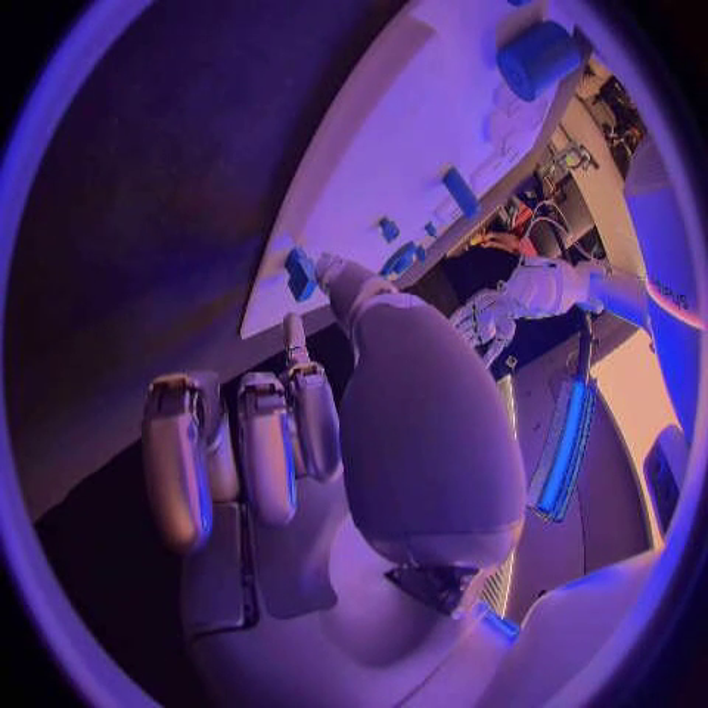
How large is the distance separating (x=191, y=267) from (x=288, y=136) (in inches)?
2.76

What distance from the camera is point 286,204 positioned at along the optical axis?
0.296ft

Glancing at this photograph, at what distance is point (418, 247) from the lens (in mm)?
331

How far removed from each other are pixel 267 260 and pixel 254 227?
22 millimetres

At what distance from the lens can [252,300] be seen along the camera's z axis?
14.1 centimetres

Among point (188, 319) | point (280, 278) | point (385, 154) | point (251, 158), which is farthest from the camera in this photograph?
point (280, 278)

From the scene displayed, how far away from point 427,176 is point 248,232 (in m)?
0.127

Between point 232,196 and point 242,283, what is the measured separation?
60 mm

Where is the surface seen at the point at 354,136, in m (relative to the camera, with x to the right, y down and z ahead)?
(0.002, -0.072, 0.064)

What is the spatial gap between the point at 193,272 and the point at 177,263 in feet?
0.040

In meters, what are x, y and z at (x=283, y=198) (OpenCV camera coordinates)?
(-0.034, -0.065, 0.089)

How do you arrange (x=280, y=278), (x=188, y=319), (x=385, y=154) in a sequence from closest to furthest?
(x=385, y=154) < (x=188, y=319) < (x=280, y=278)

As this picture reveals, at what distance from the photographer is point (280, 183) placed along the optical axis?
0.081 metres

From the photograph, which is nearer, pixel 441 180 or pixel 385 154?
pixel 385 154

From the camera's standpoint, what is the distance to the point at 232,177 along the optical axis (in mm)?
61

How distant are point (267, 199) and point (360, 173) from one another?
0.048 meters

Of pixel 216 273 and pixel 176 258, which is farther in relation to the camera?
pixel 216 273

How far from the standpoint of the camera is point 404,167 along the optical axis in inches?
3.85

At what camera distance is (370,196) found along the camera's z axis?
0.109 meters

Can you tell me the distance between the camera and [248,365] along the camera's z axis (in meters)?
0.274

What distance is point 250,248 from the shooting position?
102mm

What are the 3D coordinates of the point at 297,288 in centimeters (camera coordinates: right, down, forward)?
(-3.4, -3.4, 12.5)

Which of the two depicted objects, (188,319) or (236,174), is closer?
(236,174)
